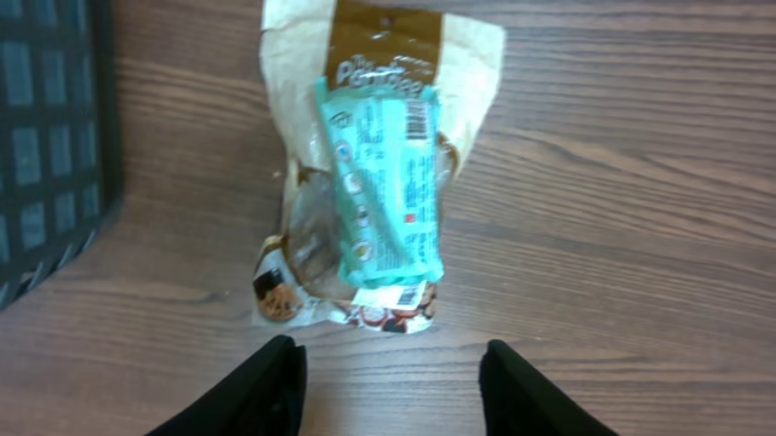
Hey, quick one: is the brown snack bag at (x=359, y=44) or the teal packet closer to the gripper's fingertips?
the teal packet
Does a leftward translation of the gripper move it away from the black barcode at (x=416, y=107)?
yes
